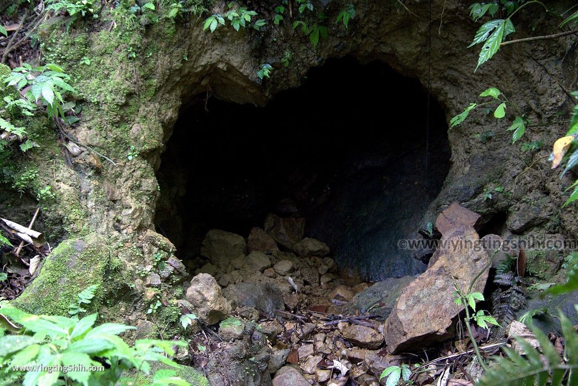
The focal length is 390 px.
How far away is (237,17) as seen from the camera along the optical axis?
11.7 ft

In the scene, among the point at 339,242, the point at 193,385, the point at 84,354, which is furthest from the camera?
the point at 339,242

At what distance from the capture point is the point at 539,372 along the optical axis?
1.38m

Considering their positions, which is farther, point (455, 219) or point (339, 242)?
point (339, 242)

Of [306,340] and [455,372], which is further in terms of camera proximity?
[306,340]

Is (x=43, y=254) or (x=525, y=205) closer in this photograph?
(x=43, y=254)

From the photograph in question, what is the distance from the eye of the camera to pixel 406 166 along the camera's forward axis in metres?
5.76

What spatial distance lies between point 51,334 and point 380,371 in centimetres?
258

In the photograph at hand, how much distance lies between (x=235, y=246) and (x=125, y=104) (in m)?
2.66

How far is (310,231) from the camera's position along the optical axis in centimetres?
625

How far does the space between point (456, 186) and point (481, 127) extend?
0.69 metres

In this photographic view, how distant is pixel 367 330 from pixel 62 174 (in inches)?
117

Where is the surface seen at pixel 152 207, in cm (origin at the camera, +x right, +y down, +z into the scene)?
(-116, 13, 333)

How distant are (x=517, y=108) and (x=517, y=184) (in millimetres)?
931

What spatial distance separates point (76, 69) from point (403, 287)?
369cm

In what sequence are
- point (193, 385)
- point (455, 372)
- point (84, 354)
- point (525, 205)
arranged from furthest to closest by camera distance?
1. point (525, 205)
2. point (455, 372)
3. point (193, 385)
4. point (84, 354)

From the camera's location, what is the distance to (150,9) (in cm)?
338

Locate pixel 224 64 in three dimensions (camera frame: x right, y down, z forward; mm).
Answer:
(-625, -1259, 3818)

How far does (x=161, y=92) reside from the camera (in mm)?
3549

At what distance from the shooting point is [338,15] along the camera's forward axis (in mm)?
3986

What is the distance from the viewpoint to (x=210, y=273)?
5.02 m

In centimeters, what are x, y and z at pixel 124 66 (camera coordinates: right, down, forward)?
(-139, -107, 330)

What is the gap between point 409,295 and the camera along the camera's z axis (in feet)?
11.5
